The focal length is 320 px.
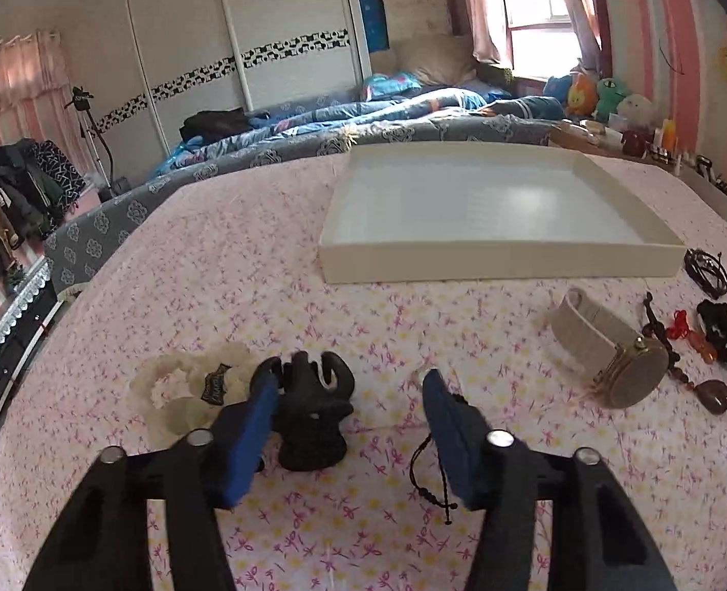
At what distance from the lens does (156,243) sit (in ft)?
1.092

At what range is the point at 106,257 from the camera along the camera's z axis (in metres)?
0.837

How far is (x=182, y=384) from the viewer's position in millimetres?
171

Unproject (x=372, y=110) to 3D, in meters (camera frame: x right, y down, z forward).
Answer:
(0.056, -0.923, 1.384)

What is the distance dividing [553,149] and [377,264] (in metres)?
0.346

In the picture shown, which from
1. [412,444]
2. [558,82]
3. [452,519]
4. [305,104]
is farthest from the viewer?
[305,104]

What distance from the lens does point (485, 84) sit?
1.769 metres

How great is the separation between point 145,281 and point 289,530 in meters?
0.280

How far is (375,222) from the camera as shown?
28.4 cm

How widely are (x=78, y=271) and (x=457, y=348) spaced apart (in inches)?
53.11

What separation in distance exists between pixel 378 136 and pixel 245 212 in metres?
0.516

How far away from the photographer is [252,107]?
7.457 ft

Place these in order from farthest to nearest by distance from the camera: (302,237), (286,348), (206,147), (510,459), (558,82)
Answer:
1. (206,147)
2. (558,82)
3. (302,237)
4. (286,348)
5. (510,459)

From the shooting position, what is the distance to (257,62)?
201.6 cm

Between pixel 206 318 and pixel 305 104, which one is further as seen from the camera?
pixel 305 104

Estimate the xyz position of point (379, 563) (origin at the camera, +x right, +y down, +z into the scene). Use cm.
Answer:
(0.8, 10.8, 9.3)

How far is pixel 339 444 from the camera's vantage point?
5.00 inches

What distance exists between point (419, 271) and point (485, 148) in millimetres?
266

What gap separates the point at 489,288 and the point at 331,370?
12.7 centimetres

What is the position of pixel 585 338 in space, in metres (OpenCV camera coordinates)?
(0.114, 0.022, 0.132)

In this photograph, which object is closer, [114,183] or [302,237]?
[302,237]

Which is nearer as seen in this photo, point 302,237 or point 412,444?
point 412,444

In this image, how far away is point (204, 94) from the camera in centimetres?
214.7
